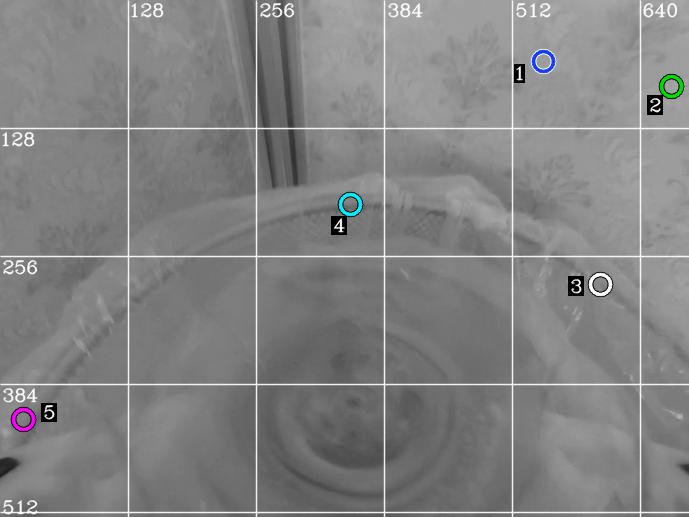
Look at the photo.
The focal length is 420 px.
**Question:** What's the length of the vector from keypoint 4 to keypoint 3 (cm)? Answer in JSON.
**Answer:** {"estimate_cm": 11.3}

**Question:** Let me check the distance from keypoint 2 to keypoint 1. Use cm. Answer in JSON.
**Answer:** {"estimate_cm": 6.2}

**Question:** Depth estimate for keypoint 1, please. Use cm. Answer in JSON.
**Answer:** {"estimate_cm": 23.4}

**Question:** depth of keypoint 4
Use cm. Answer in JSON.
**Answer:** {"estimate_cm": 20.1}

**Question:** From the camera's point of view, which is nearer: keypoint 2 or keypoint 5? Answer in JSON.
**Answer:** {"estimate": "keypoint 5"}

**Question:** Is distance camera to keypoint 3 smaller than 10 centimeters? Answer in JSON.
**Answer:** {"estimate": false}

